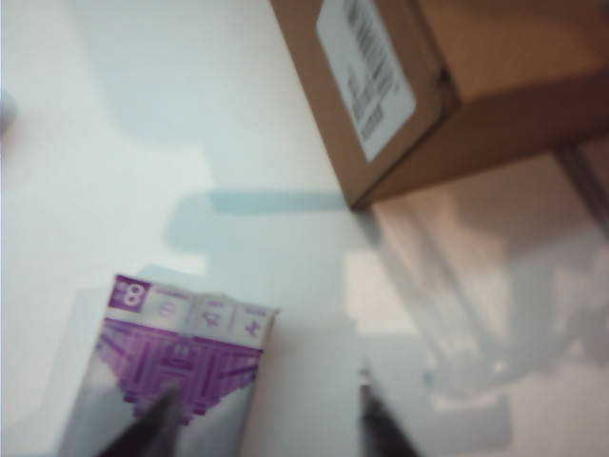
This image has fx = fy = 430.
What's the distance to point column 44, row 345 from the camera position? Tell me briefly.
15.4 centimeters or so.
Tell me how far into the scene point column 496, row 200 sits, measured from the camera. Tell me briefly.
21.1 centimeters from the camera.
Under 46 centimeters from the camera, point column 525, row 319? True or false?
true
Kindly provide the distance between point column 525, row 319 and point column 20, row 179. Tell me briefly.
Looks like 22.0 centimeters.
Is point column 20, row 179 nearer the camera than point column 178, row 76, or is it the reverse? Tell me briefly.
That would be point column 20, row 179.
